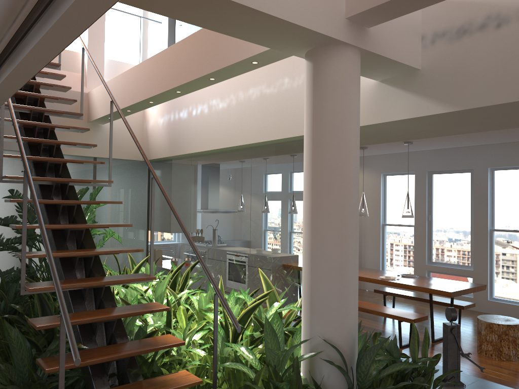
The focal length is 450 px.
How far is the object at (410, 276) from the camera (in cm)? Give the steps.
Endpoints: (400, 275), (418, 277)
Actual span ≈ 25.9 cm
Span in the image = √((418 - 400)² + (277 - 275)²) = 18 px
Depth = focal length × actual span / span in the image = 450 × 25.9 / 18 = 647.5 cm
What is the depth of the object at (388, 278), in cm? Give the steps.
Endpoints: (379, 277), (395, 278)
Actual span ≈ 22.8 cm
Span in the image = √((395 - 379)² + (278 - 277)²) = 16 px
Depth = focal length × actual span / span in the image = 450 × 22.8 / 16 = 641.2 cm
